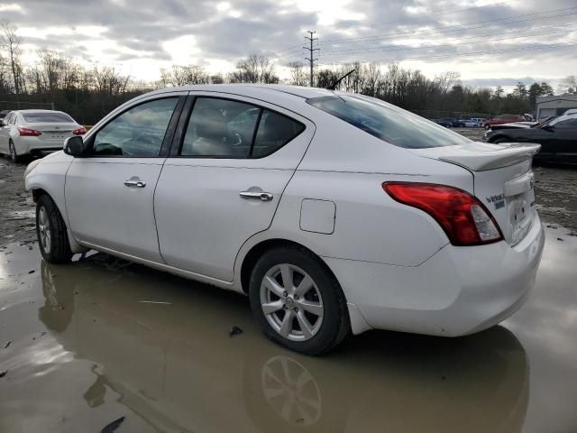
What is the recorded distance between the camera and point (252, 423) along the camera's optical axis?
234 cm

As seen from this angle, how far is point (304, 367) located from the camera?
280 centimetres

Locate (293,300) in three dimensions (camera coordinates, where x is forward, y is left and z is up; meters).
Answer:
(2.86, -0.03, -0.51)

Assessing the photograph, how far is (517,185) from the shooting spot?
267 centimetres

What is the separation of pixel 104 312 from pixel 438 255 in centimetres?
258

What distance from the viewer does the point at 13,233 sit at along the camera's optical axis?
19.5 feet

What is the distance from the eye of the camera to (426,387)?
104 inches

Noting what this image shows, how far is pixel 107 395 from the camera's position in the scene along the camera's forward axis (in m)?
2.56

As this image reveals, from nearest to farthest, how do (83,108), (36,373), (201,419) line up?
(201,419)
(36,373)
(83,108)

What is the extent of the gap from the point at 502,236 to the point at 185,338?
2.09 meters

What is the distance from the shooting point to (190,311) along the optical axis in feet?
11.8

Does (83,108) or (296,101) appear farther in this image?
(83,108)

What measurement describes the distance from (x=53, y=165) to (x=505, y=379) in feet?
13.7

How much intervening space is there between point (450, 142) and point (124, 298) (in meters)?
2.79

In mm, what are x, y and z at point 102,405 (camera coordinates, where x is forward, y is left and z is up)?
(2473, 980, -995)

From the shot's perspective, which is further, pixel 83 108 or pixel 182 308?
pixel 83 108

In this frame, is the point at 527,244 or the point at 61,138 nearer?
the point at 527,244

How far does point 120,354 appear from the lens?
300 centimetres

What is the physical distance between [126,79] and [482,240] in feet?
213

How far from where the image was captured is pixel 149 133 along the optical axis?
3756mm

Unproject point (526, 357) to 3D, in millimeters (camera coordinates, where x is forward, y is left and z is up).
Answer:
(2908, -1477, -874)

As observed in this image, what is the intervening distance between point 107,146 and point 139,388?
2.24 metres

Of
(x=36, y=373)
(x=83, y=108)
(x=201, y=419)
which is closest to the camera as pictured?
(x=201, y=419)
